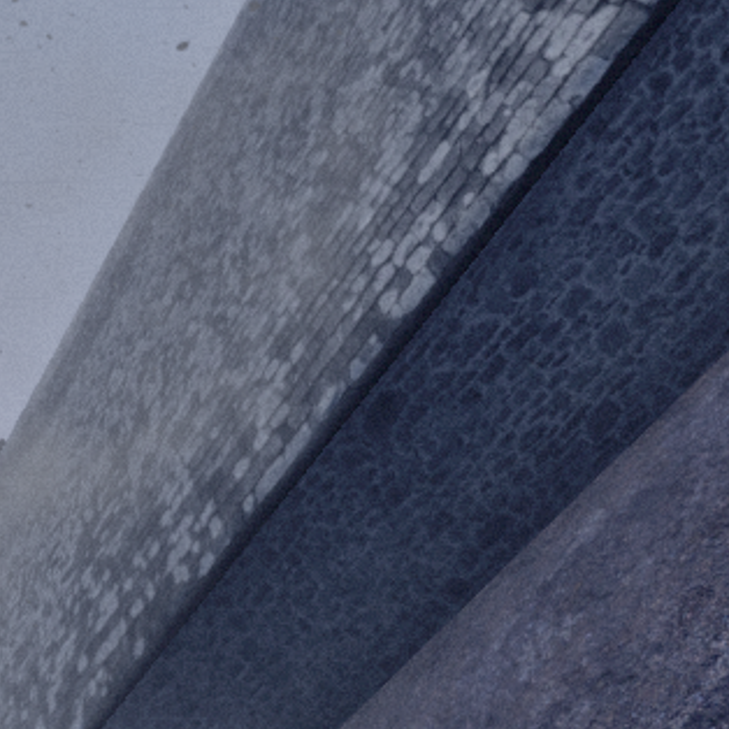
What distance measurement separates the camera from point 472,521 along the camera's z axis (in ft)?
30.6

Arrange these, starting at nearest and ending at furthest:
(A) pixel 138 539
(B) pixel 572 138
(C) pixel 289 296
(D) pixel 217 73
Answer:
(B) pixel 572 138 → (C) pixel 289 296 → (A) pixel 138 539 → (D) pixel 217 73

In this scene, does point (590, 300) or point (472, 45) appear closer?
point (590, 300)

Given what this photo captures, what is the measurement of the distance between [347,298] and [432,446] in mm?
2201

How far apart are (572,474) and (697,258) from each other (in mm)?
2698

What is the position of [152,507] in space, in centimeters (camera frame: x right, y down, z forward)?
(-350, 236, 1172)

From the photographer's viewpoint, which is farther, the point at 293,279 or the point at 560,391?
the point at 293,279

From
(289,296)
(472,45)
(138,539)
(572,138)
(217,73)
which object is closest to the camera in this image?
(572,138)

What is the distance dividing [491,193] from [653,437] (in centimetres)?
317

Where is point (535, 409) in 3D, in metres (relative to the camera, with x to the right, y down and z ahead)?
(1.95, 0.56, 8.87)

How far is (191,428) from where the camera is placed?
1154 centimetres

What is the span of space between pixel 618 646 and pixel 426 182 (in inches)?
224

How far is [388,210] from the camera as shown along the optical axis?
961cm

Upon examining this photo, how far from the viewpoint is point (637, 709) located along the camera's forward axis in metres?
5.05

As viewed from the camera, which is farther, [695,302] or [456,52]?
[456,52]

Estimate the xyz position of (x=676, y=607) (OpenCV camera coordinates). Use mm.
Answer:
(2267, 1802, 5568)

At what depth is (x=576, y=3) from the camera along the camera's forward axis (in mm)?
8387

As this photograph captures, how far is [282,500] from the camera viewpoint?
9716 mm

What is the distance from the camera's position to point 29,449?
17.6 m

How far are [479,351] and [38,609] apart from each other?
10.8m

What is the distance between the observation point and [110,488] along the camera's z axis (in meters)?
13.2

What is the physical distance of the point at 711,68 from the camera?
7830 mm

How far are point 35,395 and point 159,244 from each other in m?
5.72
